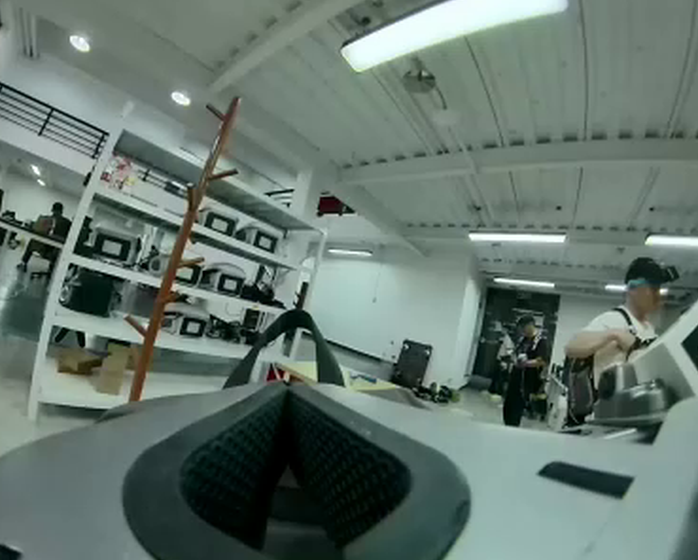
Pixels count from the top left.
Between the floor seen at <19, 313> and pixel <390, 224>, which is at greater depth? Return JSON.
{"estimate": "pixel <390, 224>"}
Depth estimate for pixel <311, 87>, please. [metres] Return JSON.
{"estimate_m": 2.05}
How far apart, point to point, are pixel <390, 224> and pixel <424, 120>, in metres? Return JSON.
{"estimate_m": 2.38}
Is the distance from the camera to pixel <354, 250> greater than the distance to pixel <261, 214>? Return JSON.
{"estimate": true}
